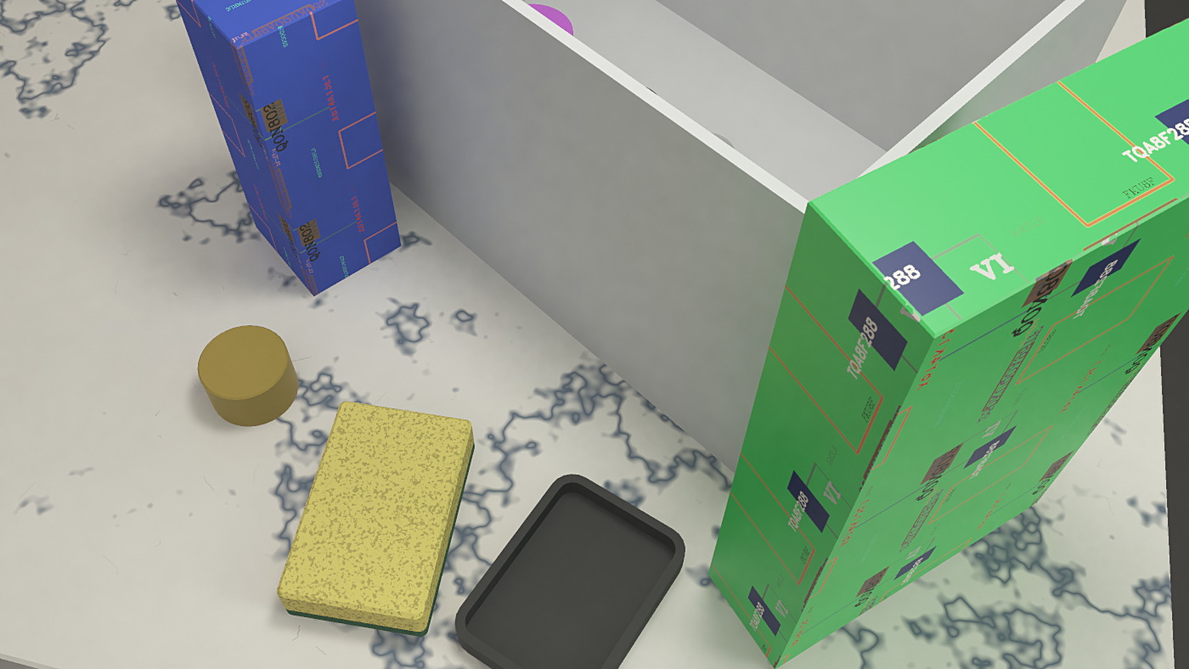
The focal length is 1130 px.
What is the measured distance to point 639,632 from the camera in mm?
564

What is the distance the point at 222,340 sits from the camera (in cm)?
62.7

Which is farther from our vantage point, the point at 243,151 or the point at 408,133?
the point at 408,133

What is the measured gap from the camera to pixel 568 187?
1.857 feet

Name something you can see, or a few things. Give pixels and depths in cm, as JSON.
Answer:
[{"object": "tray", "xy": [571, 583], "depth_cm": 58.1}]

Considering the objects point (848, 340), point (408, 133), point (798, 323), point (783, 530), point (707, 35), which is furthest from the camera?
point (707, 35)

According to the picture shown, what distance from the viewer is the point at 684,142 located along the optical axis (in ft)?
1.544

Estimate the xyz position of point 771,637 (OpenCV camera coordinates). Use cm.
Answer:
(8.5, 14.6, 54.4)

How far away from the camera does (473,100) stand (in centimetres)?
58.5

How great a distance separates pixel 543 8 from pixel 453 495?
1.208ft

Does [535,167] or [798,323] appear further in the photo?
[535,167]

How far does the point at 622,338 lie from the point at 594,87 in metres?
0.170

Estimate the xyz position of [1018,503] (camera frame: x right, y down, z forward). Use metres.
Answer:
(0.220, 0.088, 0.587)

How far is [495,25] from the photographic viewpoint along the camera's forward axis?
0.525 m

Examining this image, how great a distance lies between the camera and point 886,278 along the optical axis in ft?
1.077

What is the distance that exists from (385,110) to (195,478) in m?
0.238

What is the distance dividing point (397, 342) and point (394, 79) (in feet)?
0.497

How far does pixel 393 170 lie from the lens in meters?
0.720
